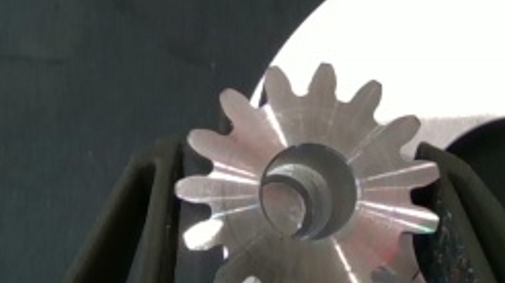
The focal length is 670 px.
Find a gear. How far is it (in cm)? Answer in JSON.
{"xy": [306, 187], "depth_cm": 10.4}
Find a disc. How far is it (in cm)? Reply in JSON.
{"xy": [456, 21], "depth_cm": 15.3}
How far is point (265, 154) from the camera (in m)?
0.105
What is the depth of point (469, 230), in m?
0.098
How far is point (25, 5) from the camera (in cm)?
17.3
